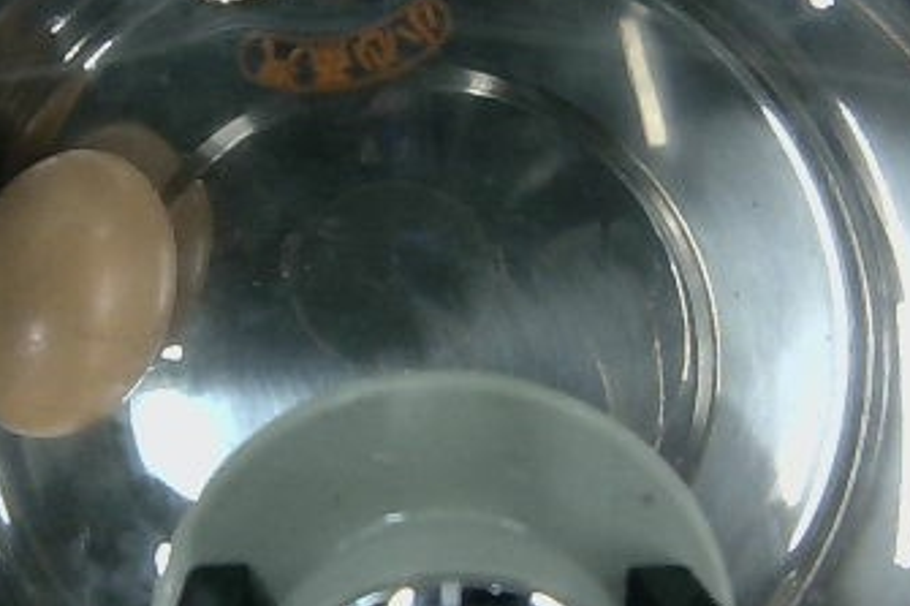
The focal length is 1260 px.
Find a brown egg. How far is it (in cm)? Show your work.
Position in the image: (71, 259)
Edge pixels: (39, 433), (95, 154)
Size in pixels = sqrt((95 - 39)^2 + (433 - 154)^2) = 285 px
Physical size: about 5.5 cm
Distance from the camera = focal length * physical size / size in pixels = 1260 * 5.5 / 285 = 24.3 cm
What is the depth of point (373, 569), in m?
0.134
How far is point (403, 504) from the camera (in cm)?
14.6
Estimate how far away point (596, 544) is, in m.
0.147
